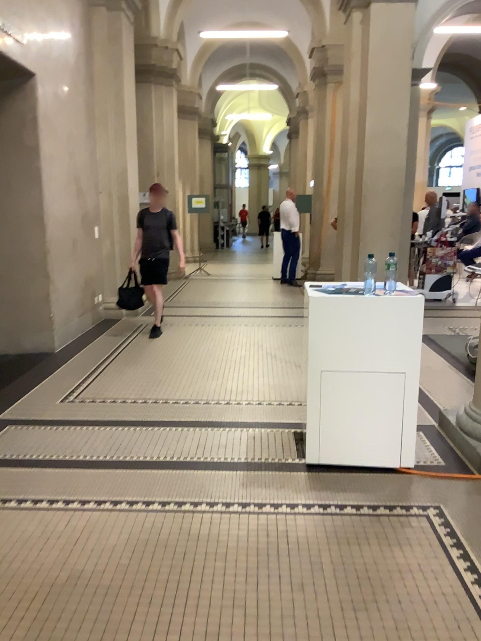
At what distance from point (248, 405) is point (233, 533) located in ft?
5.49

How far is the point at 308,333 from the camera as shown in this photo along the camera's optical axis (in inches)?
114

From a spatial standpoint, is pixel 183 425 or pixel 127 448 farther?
pixel 183 425

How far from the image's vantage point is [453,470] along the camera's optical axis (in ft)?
9.92

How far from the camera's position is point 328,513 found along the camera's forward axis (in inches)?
101

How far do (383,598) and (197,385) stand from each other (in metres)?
2.69

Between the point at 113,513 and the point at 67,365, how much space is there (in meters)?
2.64

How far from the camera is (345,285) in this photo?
9.90ft

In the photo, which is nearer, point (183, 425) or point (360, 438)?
point (360, 438)

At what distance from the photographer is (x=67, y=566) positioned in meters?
2.20

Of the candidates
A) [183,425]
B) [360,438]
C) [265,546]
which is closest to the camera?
[265,546]

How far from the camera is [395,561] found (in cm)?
223

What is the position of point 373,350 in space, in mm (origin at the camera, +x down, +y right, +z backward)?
(199, 717, -2854)

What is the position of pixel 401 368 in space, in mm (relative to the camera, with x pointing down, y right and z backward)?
(293, 864, -2852)

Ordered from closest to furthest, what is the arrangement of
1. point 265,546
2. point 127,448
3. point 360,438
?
point 265,546 < point 360,438 < point 127,448

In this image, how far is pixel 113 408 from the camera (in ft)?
13.2

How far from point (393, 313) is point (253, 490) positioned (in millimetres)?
1193

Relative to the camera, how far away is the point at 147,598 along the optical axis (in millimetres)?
2016

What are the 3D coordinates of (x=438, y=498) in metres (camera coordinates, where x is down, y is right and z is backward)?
(0.95, 1.02, -2.73)

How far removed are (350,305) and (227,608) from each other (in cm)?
157

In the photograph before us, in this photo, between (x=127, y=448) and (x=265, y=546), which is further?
(x=127, y=448)

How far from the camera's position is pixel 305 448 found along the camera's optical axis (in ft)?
10.00

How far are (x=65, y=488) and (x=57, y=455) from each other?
0.41 m
